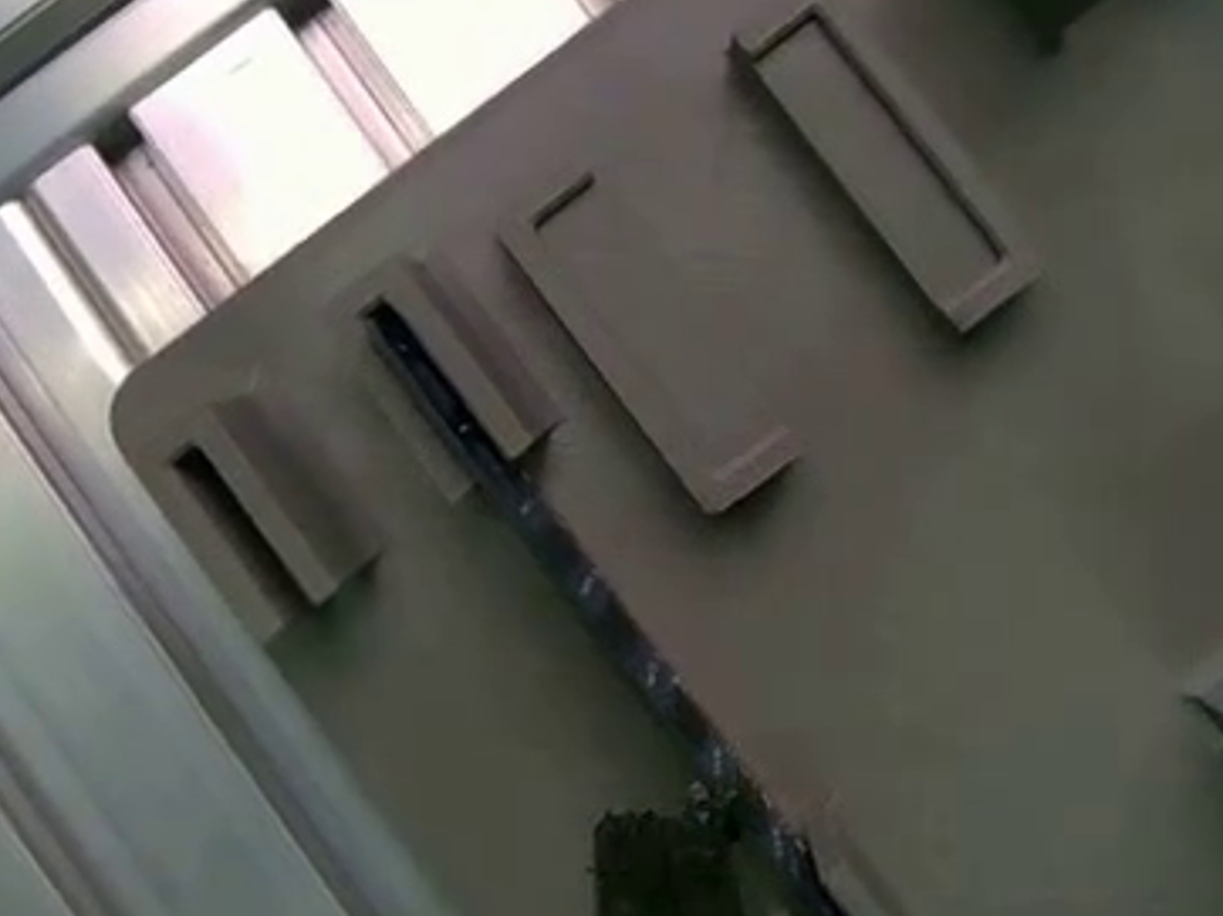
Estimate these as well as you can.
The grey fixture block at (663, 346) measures 0.02 meters across.
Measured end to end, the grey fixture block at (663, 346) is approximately 0.05 meters.
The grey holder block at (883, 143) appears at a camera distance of 0.21 meters.
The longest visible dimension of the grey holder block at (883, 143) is 0.05 meters.
